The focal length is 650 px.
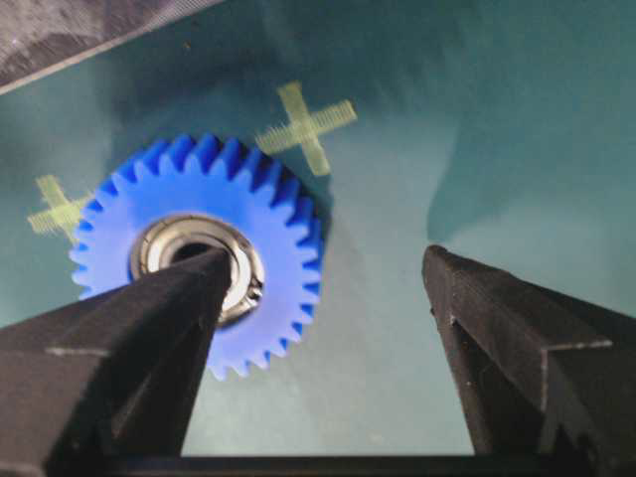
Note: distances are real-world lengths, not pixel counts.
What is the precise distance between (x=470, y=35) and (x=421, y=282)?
0.07 metres

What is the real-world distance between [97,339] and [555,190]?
0.403 feet

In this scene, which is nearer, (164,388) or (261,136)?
(164,388)

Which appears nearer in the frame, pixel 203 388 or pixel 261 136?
pixel 261 136

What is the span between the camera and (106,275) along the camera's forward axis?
0.17 meters

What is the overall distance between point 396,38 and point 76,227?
99mm

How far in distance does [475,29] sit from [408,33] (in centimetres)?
1.6

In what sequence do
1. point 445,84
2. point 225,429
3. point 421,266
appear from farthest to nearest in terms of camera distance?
1. point 225,429
2. point 421,266
3. point 445,84

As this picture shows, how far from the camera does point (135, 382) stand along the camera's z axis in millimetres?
104

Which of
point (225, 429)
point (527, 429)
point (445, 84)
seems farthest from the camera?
point (225, 429)

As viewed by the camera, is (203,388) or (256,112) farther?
(203,388)

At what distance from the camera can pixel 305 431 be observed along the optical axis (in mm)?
206

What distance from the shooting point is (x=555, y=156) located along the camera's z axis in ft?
0.54

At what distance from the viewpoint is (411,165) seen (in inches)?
6.60

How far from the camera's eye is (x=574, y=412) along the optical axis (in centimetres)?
8.2

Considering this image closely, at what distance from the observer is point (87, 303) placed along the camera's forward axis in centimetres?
11.1

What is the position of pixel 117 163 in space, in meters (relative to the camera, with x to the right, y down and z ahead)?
(-0.052, -0.022, 0.171)

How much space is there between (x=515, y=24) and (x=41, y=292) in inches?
5.81

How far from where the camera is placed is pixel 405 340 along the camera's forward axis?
190 mm

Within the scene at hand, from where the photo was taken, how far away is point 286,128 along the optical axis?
0.17 meters

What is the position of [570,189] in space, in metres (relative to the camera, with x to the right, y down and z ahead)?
(0.067, -0.015, 0.168)

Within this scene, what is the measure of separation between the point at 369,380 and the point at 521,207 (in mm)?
69

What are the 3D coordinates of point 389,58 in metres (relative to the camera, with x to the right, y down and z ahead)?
(0.018, -0.046, 0.157)
